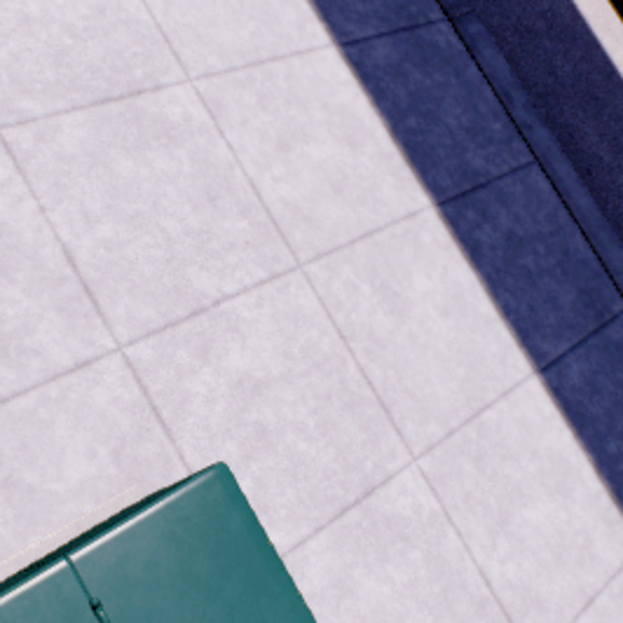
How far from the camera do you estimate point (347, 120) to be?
502 centimetres

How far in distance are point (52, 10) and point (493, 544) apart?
381cm

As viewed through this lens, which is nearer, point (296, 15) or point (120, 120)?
point (120, 120)

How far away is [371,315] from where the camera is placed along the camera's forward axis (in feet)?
14.7

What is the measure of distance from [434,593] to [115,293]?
2.26m

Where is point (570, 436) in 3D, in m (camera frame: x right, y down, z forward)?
(1.58, 0.82, 5.01)

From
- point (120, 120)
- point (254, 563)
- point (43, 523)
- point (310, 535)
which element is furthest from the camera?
point (120, 120)

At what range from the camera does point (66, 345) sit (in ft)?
11.0

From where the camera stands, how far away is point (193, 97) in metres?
4.38

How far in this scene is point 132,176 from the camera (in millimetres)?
3923

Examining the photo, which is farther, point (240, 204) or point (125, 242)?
point (240, 204)

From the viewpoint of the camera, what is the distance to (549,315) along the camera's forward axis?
5368 millimetres

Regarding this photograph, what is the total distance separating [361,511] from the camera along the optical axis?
390 cm

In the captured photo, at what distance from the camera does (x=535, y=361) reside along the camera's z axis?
5105 mm

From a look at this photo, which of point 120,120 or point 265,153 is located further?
point 265,153

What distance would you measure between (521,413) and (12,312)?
3122 millimetres

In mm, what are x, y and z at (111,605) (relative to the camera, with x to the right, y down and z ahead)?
(-581, 854, 2036)

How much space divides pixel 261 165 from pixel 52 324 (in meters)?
1.68

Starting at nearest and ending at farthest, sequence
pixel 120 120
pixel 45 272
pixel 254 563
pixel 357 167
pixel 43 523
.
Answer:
pixel 254 563
pixel 43 523
pixel 45 272
pixel 120 120
pixel 357 167

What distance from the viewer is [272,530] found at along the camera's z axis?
11.7ft

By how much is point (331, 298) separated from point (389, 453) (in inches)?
36.3

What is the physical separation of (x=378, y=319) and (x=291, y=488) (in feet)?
4.02

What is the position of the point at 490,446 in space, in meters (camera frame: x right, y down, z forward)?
(1.01, 0.81, 4.59)
